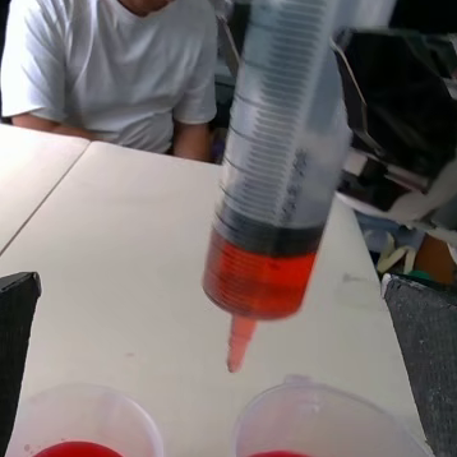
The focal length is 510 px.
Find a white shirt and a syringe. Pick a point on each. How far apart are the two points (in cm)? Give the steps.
White shirt: at (91, 65), depth ≈ 101.3 cm
Syringe: at (289, 135), depth ≈ 15.3 cm
Difference in the image plane ≈ 39.0 cm
Depth difference = 101.3 − 15.3 = 86.0 cm
Straight-line distance = √(difference in the image plane² + depth difference²) = √(39.0² + 86.0²) = 94.4 cm
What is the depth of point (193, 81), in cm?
112.0
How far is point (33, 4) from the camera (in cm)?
94.1
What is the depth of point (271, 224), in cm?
16.9
